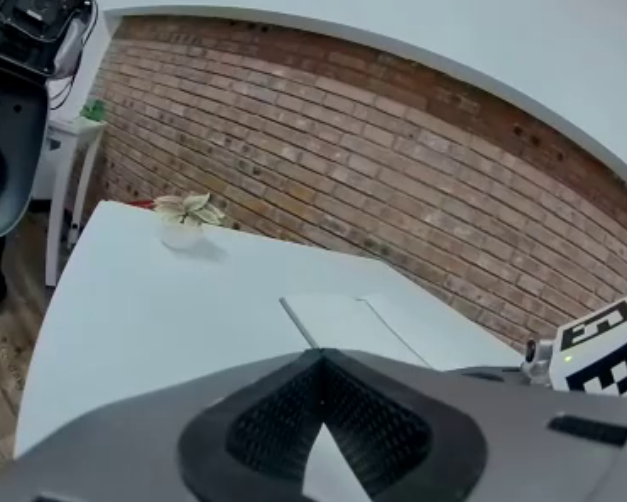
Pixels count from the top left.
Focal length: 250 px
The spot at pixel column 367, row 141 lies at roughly 32.4 inches from the camera.
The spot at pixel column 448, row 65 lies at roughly 24.3 inches from the camera.
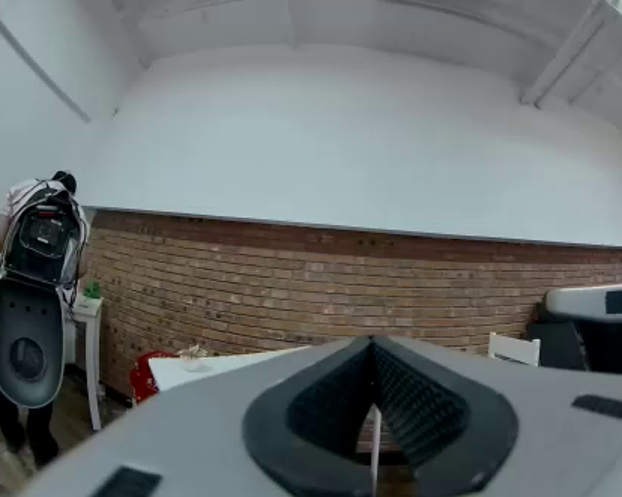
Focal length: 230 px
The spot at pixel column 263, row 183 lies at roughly 53.6 inches from the camera.
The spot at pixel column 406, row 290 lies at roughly 49.2 inches from the camera.
